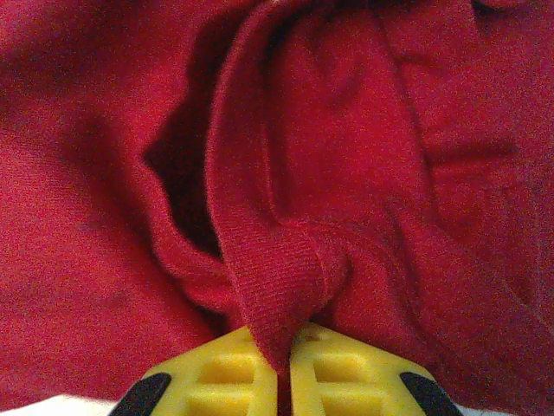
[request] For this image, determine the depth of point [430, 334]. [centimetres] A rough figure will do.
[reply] 10 centimetres
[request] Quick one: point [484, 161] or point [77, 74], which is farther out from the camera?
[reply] Point [484, 161]
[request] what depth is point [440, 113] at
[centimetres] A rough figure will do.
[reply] 12 centimetres
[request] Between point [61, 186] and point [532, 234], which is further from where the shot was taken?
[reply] Point [532, 234]
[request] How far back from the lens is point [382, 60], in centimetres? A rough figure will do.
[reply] 12 centimetres
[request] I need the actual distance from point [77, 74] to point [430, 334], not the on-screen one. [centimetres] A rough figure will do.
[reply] 14 centimetres
